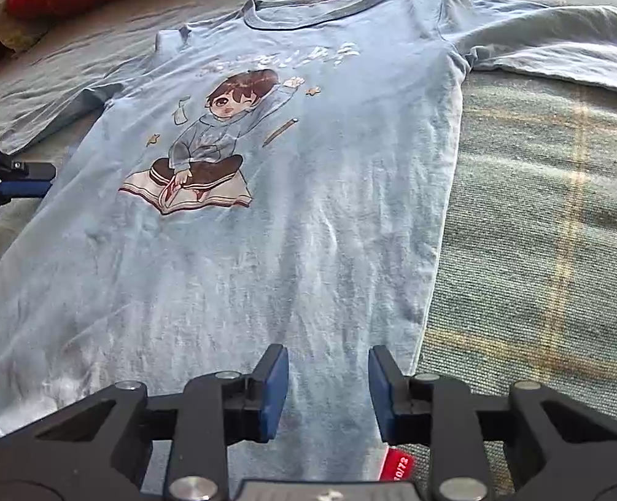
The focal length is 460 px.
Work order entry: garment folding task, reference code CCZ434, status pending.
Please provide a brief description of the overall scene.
A long-sleeved shirt with a cartoon print is spread out on a fabric surface with a plaid pattern. The jaws of a gripper are visible in the foreground, positioned over the lower part of the garment.

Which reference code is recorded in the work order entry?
Reference code CCZ434

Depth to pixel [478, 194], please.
Around 22.6 centimetres

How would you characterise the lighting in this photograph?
The scene is brightly lit, with a washed-out patch towards the lower left.

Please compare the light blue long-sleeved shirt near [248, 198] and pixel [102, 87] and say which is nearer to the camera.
The light blue long-sleeved shirt near [248, 198]

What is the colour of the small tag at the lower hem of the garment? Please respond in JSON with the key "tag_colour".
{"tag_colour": "red"}

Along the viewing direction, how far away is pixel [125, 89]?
Around 44.8 centimetres

